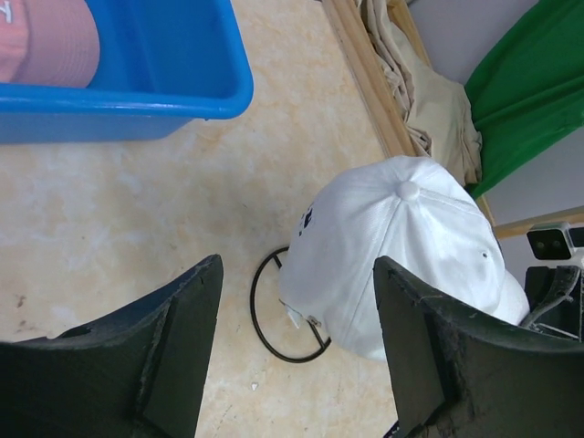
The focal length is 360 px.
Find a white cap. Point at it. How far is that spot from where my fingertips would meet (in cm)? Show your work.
Where the fingertips would meet: pixel (298, 265), depth ≈ 14.9 cm
White cap: pixel (400, 207), depth ≈ 24.5 cm
Ahead = object depth - fingertip depth = 24.5 - 14.9 = 9.6 cm
Right of the fingertips ≈ 7.0 cm
Down from the fingertips ≈ -2.7 cm
Straight-line distance = √(ahead² + right² + down²) = √(9.6² + 7.0² + (-2.7)²) = 12.2 cm
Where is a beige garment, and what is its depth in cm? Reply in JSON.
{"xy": [434, 105], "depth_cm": 70.3}
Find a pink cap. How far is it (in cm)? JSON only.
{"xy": [49, 40], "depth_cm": 28.5}
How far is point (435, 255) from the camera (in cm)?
24.1
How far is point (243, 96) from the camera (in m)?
0.313
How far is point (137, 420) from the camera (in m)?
0.074
